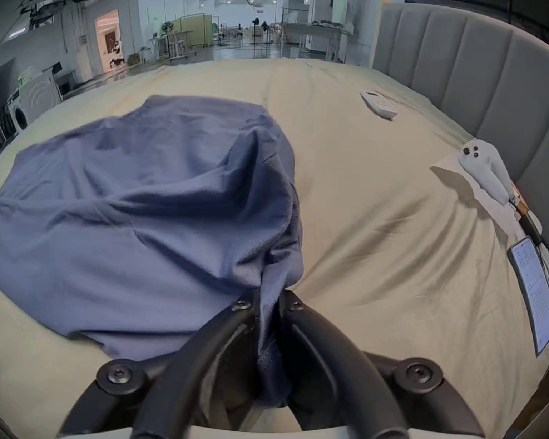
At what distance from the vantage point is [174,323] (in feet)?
0.319

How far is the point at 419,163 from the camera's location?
223mm

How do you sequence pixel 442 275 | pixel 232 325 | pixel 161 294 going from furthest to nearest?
pixel 442 275 → pixel 161 294 → pixel 232 325

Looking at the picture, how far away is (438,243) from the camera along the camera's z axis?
0.483 ft

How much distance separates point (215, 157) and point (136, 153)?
105mm

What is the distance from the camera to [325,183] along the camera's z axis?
0.187 meters

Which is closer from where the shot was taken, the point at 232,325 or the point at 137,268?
the point at 232,325

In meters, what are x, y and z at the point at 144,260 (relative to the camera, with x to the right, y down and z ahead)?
(-0.088, 0.029, 0.119)

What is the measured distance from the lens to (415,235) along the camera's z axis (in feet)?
0.502

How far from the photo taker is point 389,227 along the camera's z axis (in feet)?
0.519

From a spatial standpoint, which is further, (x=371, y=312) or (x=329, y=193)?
(x=329, y=193)

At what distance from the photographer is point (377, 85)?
46.2 centimetres

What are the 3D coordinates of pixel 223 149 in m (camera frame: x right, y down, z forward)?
(-0.050, -0.068, 0.185)

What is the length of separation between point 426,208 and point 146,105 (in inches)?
14.83

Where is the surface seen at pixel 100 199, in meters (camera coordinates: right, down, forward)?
(-0.148, -0.015, 0.131)

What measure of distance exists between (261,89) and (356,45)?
11.676 feet

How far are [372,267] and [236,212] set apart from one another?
105mm

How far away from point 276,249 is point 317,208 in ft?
0.211

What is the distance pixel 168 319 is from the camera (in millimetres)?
98

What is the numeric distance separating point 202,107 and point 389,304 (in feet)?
0.957

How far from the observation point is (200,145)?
189 millimetres

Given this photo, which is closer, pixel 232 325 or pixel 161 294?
pixel 232 325

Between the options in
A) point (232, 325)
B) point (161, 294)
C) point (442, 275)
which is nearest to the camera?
point (232, 325)
